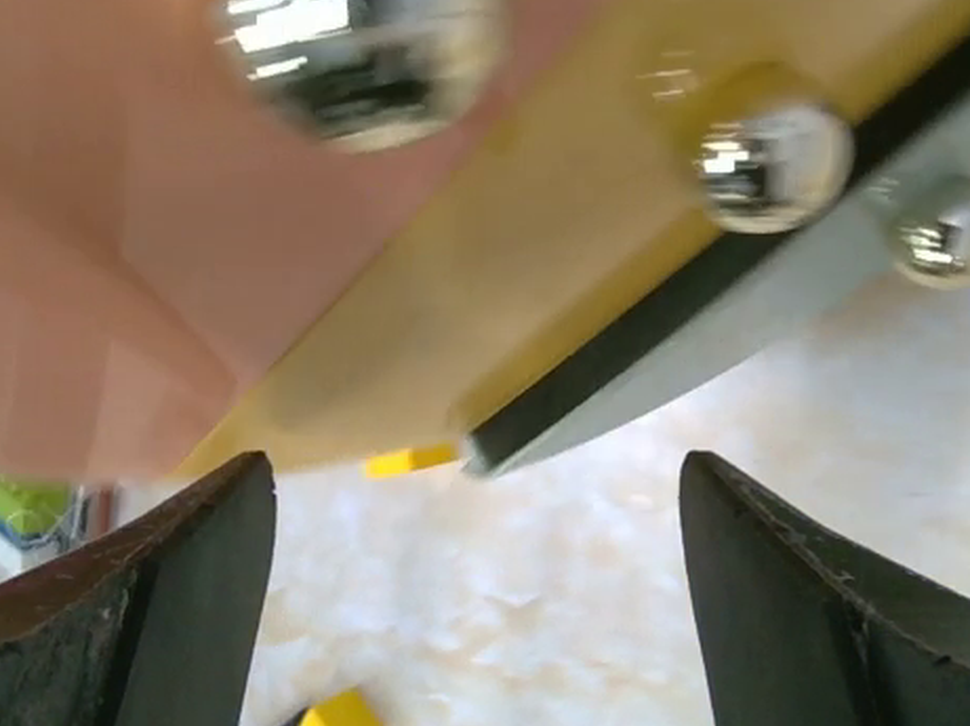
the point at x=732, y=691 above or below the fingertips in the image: Below.
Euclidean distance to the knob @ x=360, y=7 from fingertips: 3.2in.
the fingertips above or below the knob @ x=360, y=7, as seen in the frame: Below.
